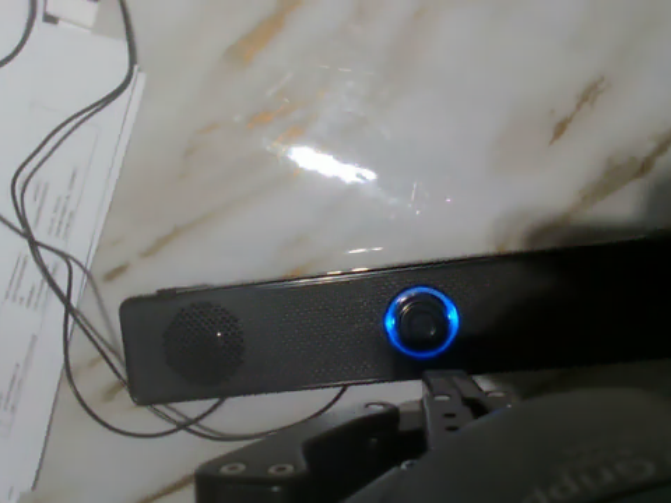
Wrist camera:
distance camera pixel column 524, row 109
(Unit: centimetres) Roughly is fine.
Approximately 36 cm.

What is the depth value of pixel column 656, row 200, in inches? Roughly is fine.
Approximately 14 in.

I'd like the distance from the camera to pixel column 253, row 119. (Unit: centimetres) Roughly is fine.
Approximately 38 cm.

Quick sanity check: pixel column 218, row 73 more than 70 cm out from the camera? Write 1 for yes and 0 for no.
0

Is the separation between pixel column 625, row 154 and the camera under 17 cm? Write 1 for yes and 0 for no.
0

